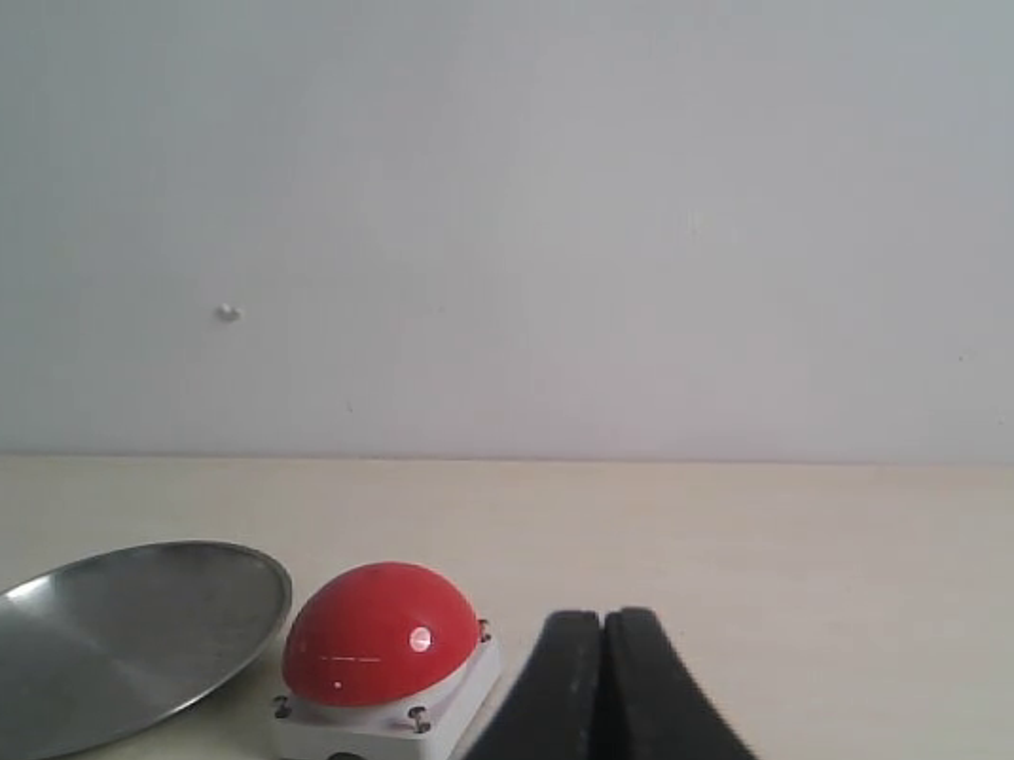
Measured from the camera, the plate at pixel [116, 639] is 53.8 cm away.
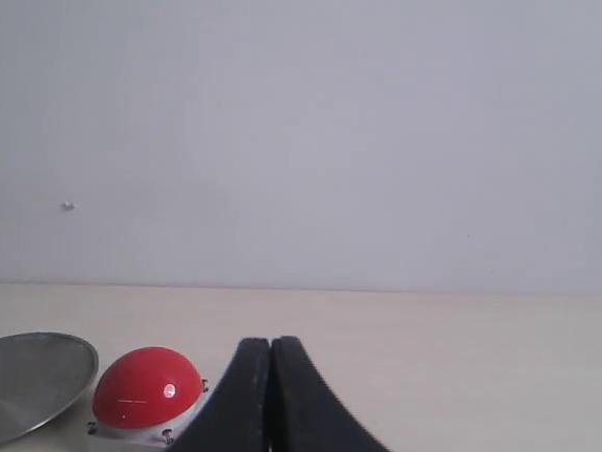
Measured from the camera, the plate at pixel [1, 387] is 53.6 cm away.
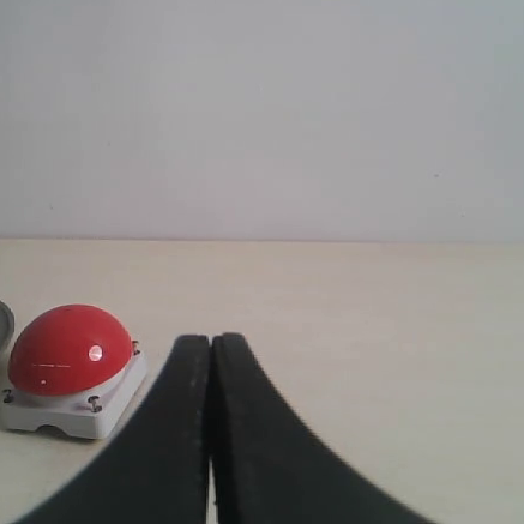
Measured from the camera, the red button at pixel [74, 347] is 42.2 cm away.
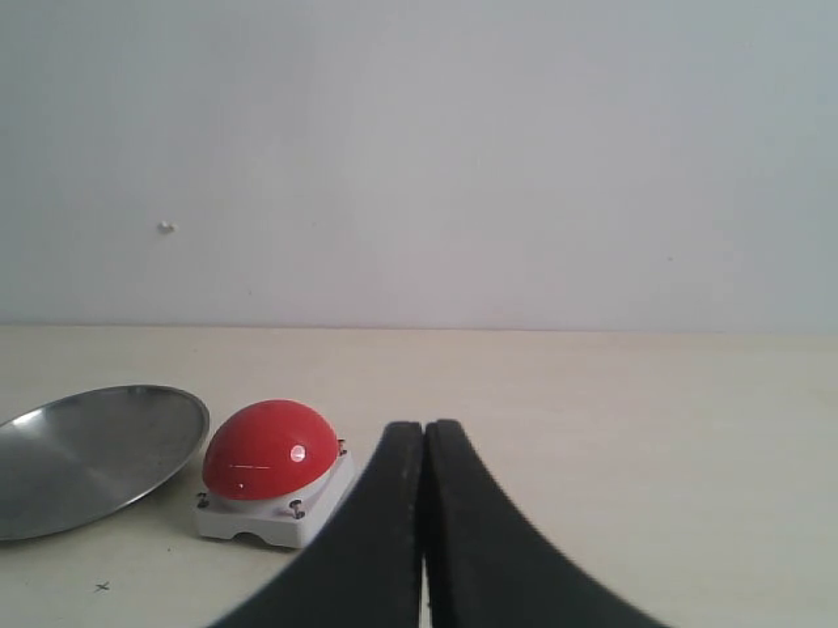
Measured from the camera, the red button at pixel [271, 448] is 42.3 cm away.
